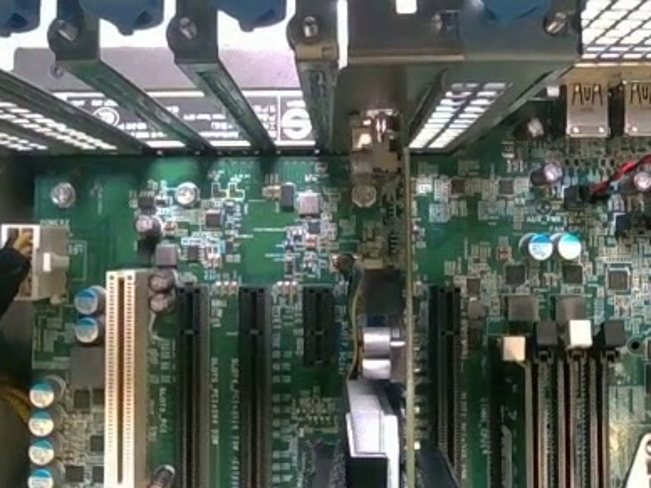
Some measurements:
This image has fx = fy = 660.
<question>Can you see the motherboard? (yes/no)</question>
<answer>Yes.</answer>
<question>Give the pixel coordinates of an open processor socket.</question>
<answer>Not in the image.</answer>
